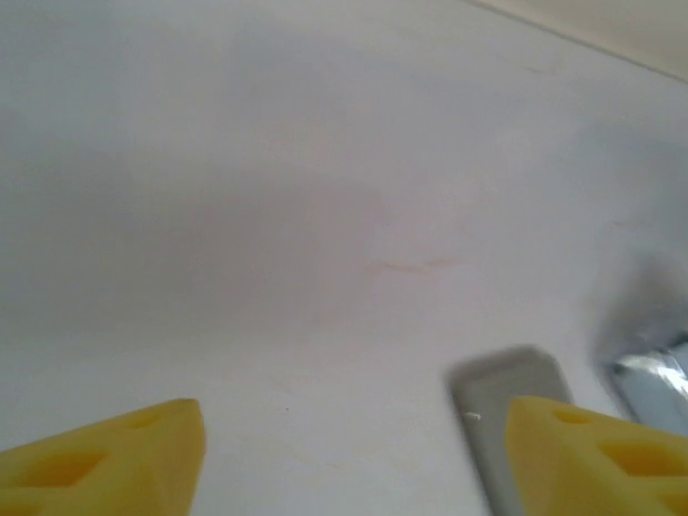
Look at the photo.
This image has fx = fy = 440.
Point (319,385) is how far from the camera, in millimeters? -> 232 mm
Point (270,319) is how far from the camera, in millimeters? -> 235 mm
Point (503,21) is how far from the camera, in millimeters? -> 431 mm
Point (137,95) is how far from the camera, in millimeters? -> 248 mm
